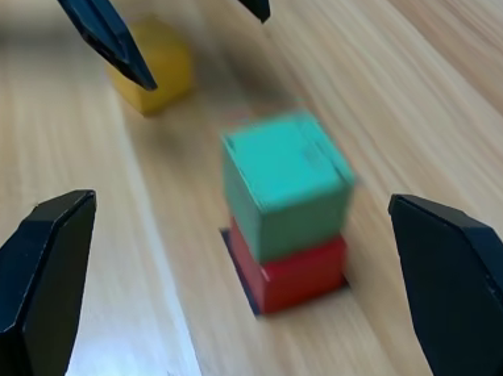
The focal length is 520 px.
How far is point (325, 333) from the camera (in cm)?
23.6
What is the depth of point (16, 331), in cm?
7.9
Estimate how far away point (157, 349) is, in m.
0.239
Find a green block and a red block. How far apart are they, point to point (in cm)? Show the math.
Green block: at (290, 179), depth ≈ 19.3 cm
Red block: at (307, 274), depth ≈ 22.6 cm
Gap across the image ≈ 4.3 cm
Depth gap = 22.6 − 19.3 = 3.3 cm
Straight-line distance = √(gap across the image² + depth gap²) = √(4.3² + 3.3²) = 5.4 cm
